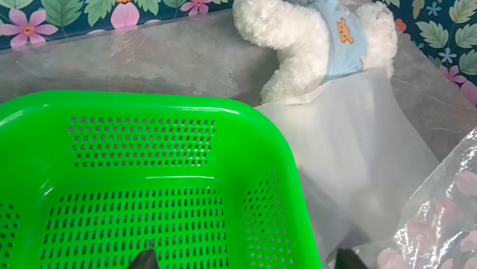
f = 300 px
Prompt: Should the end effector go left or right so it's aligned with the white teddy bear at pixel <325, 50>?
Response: Right

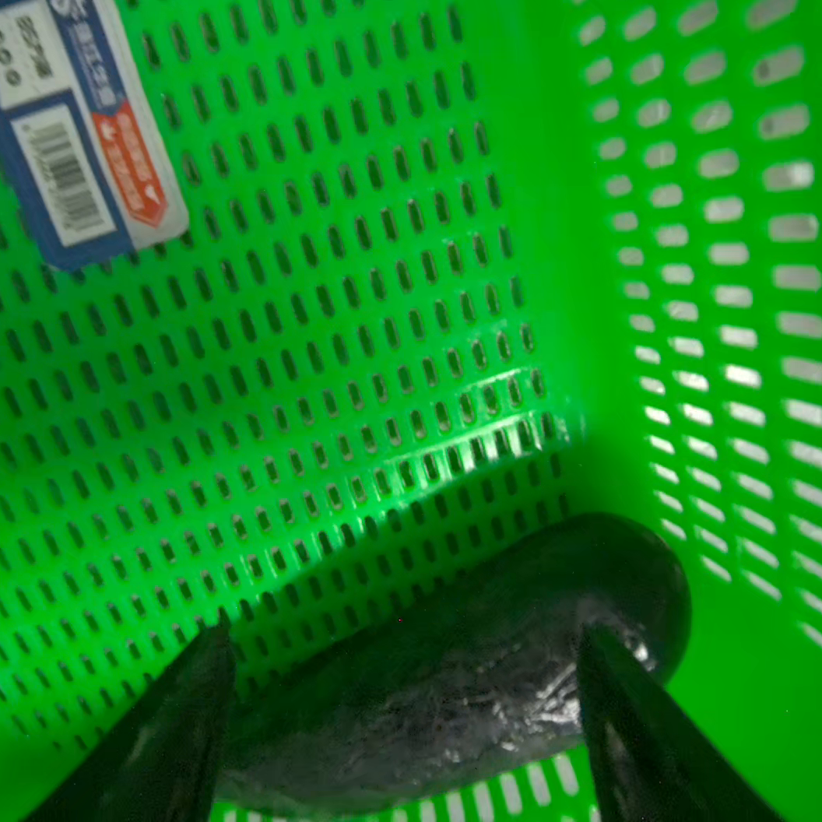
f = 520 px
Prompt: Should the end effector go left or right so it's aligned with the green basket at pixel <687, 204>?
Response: Right

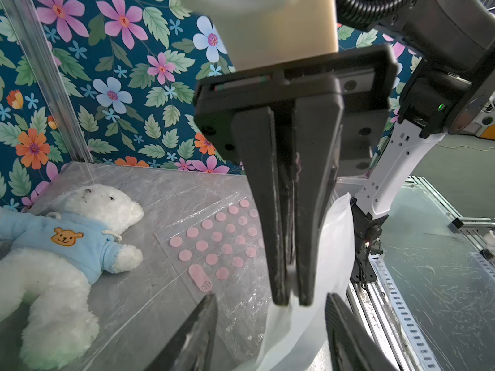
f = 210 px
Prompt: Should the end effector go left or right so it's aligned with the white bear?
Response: Left

